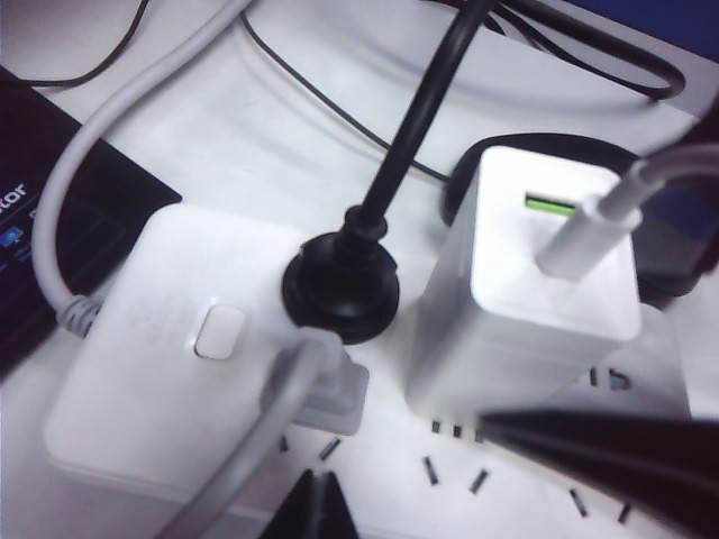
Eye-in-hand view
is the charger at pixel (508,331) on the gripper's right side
Yes
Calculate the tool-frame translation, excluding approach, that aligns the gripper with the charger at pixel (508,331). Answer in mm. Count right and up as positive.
[35, 23]
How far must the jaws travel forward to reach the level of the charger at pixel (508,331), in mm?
14
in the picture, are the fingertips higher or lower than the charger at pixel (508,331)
Lower
